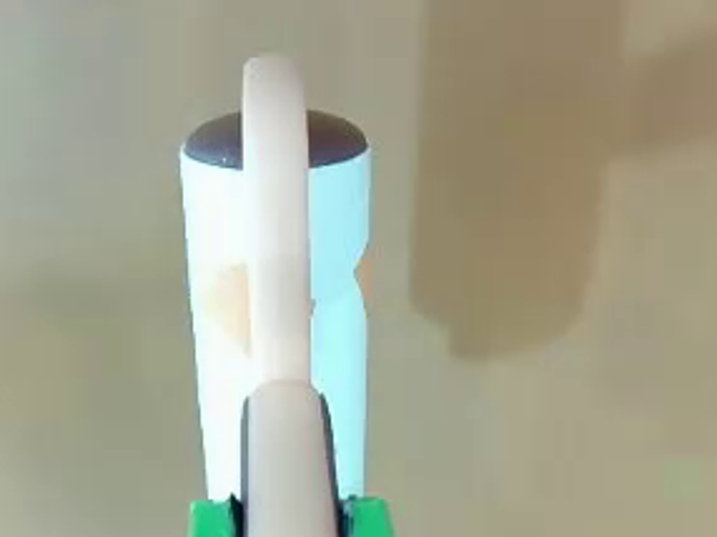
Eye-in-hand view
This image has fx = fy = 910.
1. Verify: pixel (439,520) has smaller depth from the camera than pixel (309,480). Write 1 for yes and 0 for no.
0
2. Verify: pixel (362,229) has smaller depth from the camera than pixel (490,334). Write 1 for yes and 0 for no.
1
3. Verify: pixel (417,332) has smaller depth from the camera than pixel (683,48). Write 1 for yes and 0 for no.
0
4. Depth of pixel (683,493) from the viewer?
28.8 cm
